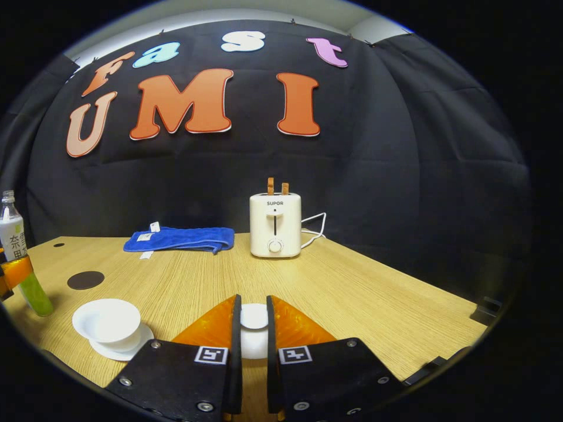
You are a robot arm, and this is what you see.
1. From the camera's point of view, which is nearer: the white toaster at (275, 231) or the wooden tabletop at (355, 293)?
The wooden tabletop
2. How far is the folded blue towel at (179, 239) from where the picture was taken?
505 mm
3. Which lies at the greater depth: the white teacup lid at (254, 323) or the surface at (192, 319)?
The surface at (192, 319)
